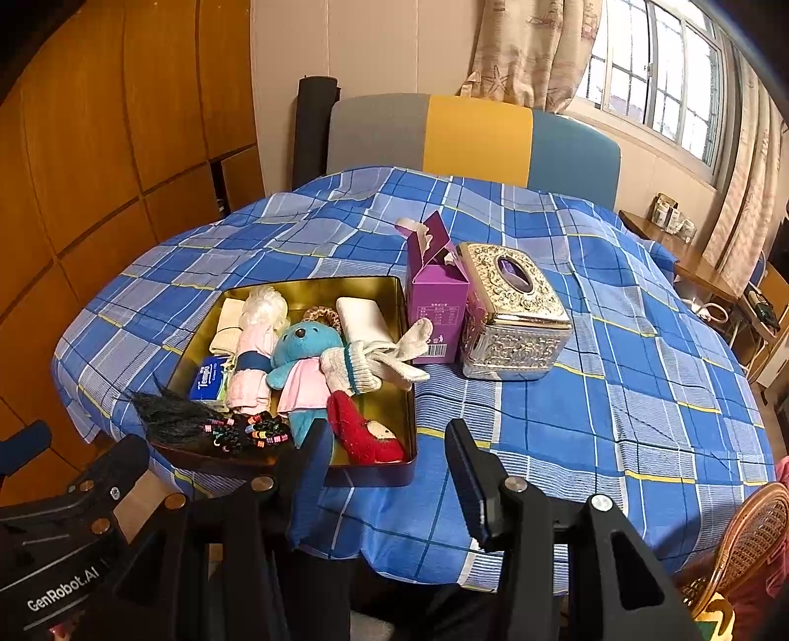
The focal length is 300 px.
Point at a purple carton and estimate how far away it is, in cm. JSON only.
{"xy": [437, 290], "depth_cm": 30.0}
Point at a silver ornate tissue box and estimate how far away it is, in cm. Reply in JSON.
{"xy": [519, 326], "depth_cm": 29.0}
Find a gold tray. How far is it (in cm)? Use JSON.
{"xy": [390, 406], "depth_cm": 32.6}
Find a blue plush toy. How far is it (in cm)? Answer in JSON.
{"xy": [297, 374], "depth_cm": 30.5}
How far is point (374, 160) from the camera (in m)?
0.975
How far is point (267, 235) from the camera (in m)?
0.670
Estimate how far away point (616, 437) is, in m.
0.291
